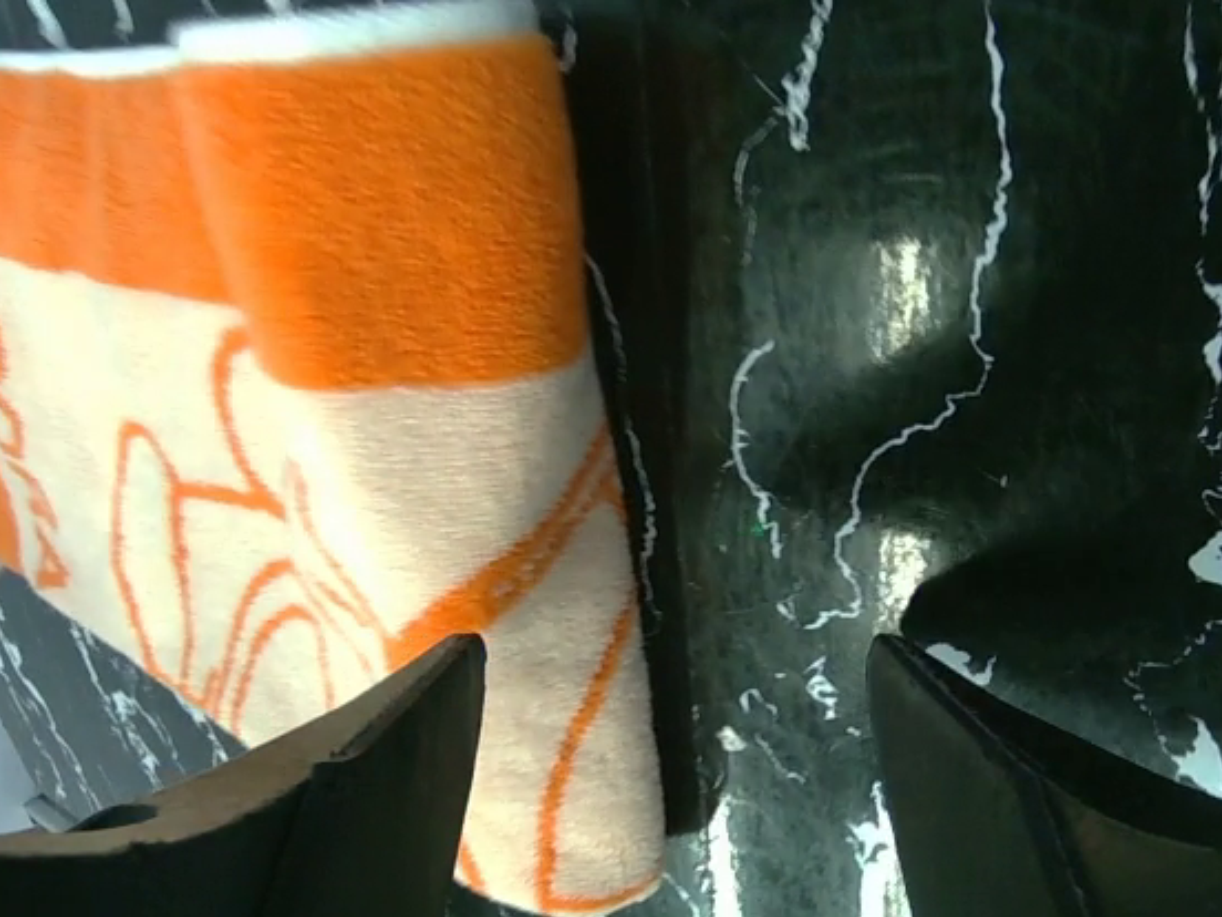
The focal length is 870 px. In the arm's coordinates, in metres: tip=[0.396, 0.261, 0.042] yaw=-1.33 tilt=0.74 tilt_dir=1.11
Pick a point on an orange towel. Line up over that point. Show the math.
Orange towel: pixel (317, 233)
Spot straight below the gripper: (753, 593)
Gap right in the picture ≈ -0.046 m
Gap up in the picture ≈ 0.068 m
Picture right, in the arm's axes = (cos(yaw), sin(yaw)) = (cos(-1.33), sin(-1.33)) = (0.238, -0.971)
Picture up, in the arm's axes = (-sin(yaw), cos(yaw)) = (0.971, 0.238)
Move = gap right × picture right + gap up × picture up = -0.046 × (0.238, -0.971) + 0.068 × (0.971, 0.238) = (0.055, 0.061) m
Target = tip + move = (0.396, 0.261) + (0.055, 0.061) = (0.451, 0.322) m
Length of the move = √(0.055² + 0.061²) = 0.082 m
Already lined up (within 0.02 m)? 0.082 ≥ 0.02, so no
